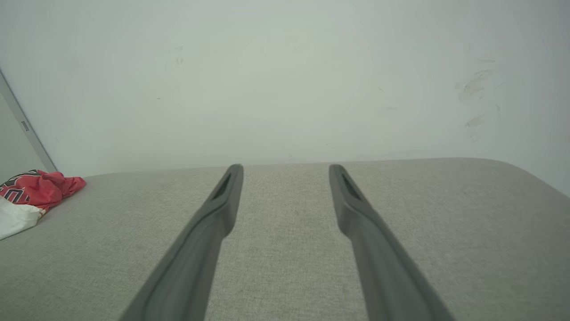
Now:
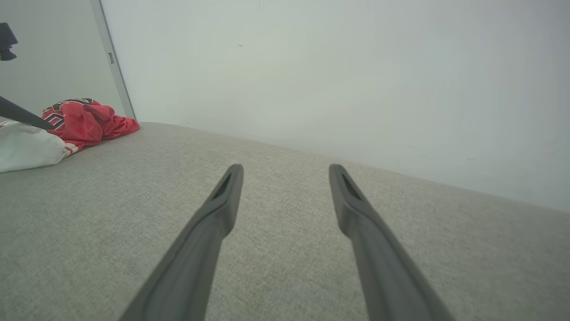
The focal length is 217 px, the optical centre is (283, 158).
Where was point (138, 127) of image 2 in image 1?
[85, 182]
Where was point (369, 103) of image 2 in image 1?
[262, 124]
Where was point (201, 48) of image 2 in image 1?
[122, 105]
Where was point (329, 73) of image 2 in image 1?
[230, 109]
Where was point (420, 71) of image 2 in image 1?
[284, 99]
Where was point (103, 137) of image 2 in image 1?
[62, 197]
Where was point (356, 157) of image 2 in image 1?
[265, 160]
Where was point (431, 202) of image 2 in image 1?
[291, 174]
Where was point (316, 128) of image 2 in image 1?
[233, 148]
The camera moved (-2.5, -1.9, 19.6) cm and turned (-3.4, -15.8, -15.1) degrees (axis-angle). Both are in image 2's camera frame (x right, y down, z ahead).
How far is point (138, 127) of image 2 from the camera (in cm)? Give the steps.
In image 1: (85, 182)
Lens distortion: too large to triangulate
Estimated depth ≈ 47.1 cm
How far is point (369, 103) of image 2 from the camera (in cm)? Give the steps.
In image 1: (262, 124)
Lens distortion: small
Without the rotation = (262, 124) rotated by (3.4, 15.8, 15.1) degrees = (333, 114)
Disparity in x = 333 − 369 = -36 px
Pixels from centre = 333 − 283 = 50 px
Depth = (focal length × move right − pixels from centre × move ahead) / disparity = (217 × (-2.5) − 50 × 19.6) / (-36) = (-542.5 − 980) / (-36) = -1522.5 / (-36) = 42.3 cm
